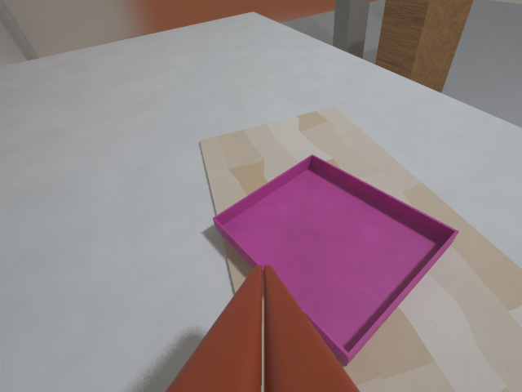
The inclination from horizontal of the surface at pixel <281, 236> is 0°.
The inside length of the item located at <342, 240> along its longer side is 0.145 meters.
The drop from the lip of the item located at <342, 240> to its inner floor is 0.014 meters.
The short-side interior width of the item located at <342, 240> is 0.125 meters.
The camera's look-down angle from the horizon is 43°.
